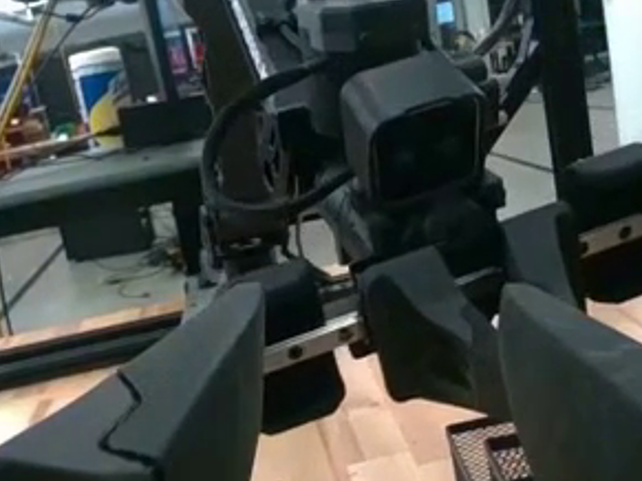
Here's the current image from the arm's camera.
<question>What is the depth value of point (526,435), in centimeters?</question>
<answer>9.7 cm</answer>
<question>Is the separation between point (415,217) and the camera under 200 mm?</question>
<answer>No</answer>
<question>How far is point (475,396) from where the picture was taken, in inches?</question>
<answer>9.1 in</answer>
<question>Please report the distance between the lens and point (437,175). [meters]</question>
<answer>0.260 m</answer>
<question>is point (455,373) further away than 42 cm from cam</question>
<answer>No</answer>
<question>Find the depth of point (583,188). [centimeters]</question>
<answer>27.8 cm</answer>
